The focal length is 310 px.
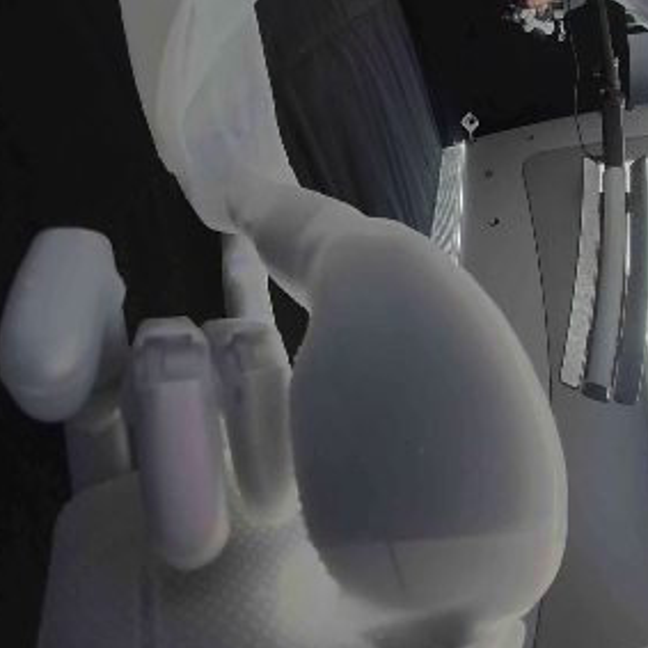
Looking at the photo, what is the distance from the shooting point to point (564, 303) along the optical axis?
136.0cm

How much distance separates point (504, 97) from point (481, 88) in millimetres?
234

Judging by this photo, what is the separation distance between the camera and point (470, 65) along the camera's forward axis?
85.88 inches

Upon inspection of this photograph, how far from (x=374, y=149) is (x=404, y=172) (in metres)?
0.397

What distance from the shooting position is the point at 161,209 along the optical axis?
56.2cm

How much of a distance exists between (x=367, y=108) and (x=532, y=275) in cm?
119.9

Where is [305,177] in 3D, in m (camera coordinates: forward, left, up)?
(0.978, 0.059, 0.394)

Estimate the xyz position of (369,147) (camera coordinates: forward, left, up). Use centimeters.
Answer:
(138.5, -23.1, 68.5)

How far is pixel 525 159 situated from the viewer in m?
2.087

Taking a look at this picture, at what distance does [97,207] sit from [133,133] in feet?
0.496

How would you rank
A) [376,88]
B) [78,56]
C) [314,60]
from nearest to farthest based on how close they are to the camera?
1. [78,56]
2. [314,60]
3. [376,88]

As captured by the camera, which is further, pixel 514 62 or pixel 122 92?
pixel 514 62

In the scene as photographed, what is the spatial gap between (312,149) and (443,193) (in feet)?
5.525

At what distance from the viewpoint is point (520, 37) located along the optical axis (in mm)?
1873

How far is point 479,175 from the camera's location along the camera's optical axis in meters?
2.241

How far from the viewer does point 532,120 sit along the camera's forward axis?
2.271 m

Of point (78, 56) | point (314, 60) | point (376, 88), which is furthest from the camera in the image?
point (376, 88)

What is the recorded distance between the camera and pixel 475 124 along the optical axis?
248.7cm

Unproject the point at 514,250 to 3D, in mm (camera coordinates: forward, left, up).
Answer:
(1706, -1201, 346)

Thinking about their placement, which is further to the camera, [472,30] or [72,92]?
[472,30]

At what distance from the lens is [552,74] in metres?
1.955

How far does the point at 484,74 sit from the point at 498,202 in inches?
43.42

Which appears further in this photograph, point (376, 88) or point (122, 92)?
point (376, 88)
